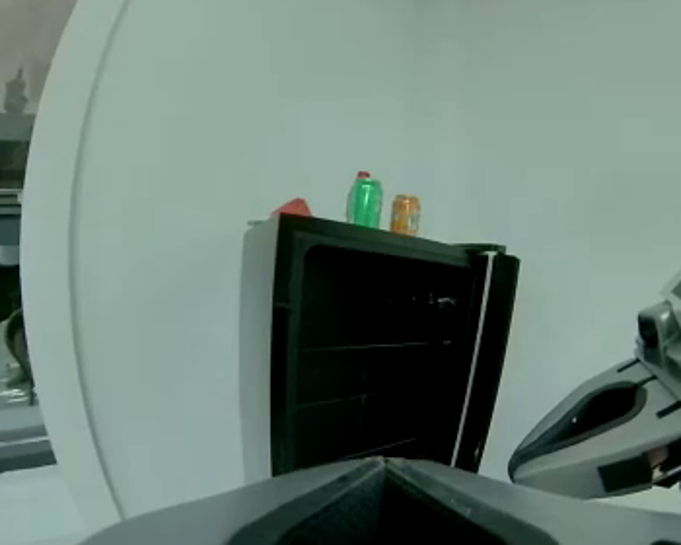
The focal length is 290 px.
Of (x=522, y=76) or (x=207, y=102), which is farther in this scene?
(x=522, y=76)

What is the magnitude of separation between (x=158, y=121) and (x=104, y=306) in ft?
1.151

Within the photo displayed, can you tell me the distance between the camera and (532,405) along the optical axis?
0.653 meters

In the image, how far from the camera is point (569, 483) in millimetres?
94

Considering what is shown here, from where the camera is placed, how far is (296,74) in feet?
2.152

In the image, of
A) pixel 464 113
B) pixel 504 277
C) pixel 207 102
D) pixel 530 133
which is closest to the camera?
pixel 504 277

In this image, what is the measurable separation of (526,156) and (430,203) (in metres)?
0.333

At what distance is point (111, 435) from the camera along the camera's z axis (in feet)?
1.528

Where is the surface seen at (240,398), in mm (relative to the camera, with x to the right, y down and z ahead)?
(-241, 286, 635)

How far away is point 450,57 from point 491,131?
14.54 inches

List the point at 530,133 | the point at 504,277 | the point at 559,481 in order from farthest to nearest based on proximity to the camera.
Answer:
the point at 530,133
the point at 504,277
the point at 559,481

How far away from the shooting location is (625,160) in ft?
1.725

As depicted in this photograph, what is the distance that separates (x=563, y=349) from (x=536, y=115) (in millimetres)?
667

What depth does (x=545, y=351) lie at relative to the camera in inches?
25.54

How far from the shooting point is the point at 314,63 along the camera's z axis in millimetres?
680

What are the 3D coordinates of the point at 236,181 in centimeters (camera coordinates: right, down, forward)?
(-21.6, -19.0, 60.4)

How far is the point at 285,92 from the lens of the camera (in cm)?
64.5

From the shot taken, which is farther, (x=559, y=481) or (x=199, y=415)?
(x=199, y=415)

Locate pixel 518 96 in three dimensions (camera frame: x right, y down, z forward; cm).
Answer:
(51.2, -55.4, 74.6)

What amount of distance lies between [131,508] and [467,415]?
76.9 cm

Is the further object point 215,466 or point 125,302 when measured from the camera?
point 215,466

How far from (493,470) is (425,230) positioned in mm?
811

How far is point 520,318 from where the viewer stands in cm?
71.3
